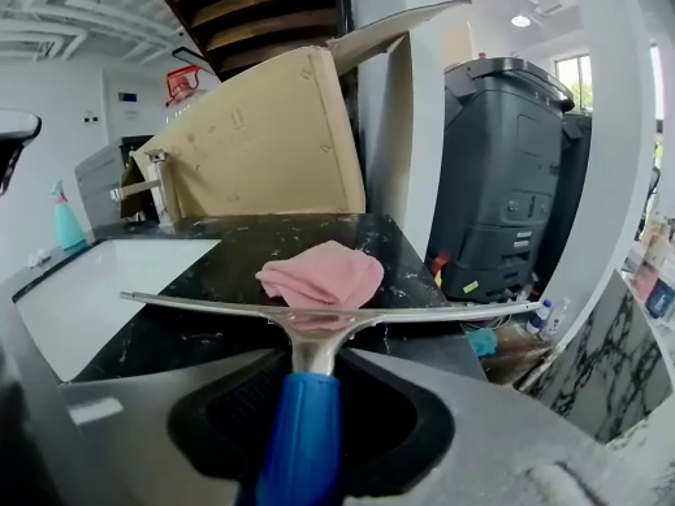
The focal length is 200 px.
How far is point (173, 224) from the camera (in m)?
0.396
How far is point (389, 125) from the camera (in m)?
0.678
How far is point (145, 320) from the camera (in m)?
0.142
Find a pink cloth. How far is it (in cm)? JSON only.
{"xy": [329, 275], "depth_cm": 16.3}
